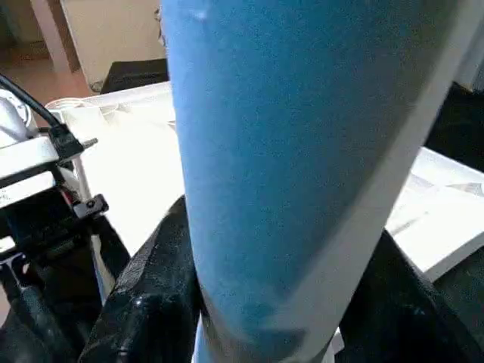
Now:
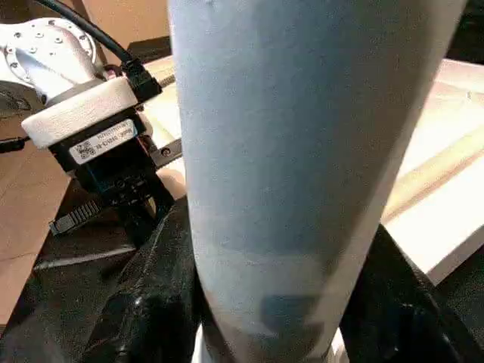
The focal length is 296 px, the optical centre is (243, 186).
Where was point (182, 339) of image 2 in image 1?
on the gripper
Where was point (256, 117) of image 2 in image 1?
[331, 291]
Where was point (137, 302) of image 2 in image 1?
on the gripper
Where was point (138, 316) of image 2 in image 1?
on the gripper
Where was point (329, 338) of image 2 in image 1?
on the gripper
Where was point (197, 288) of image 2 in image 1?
on the gripper
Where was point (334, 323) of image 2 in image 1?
on the gripper
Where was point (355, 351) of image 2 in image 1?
on the gripper
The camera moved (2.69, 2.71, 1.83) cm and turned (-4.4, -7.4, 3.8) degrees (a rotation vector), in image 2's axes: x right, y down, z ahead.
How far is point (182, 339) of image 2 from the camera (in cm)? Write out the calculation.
Match in image 1: it moves with the camera, so can't triangulate
Depth ≈ 6.9 cm
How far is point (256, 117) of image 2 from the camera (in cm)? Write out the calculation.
Match in image 1: (331, 291)
Lens distortion: small
Corrected for the turn = (331, 291) rotated by (4.4, 7.4, -3.8) degrees = (378, 263)
Shift in y = 263 − 117 = 146 px
Pixels from centre = 263 − 186 = 77 px
Depth = (focal length × move down − pixels from centre × move ahead) / shift = (296 × 2.71 − 77 × 1.83) / 146 = (802.16 − 140.91) / 146 = 661.25 / 146 = 4.5 cm
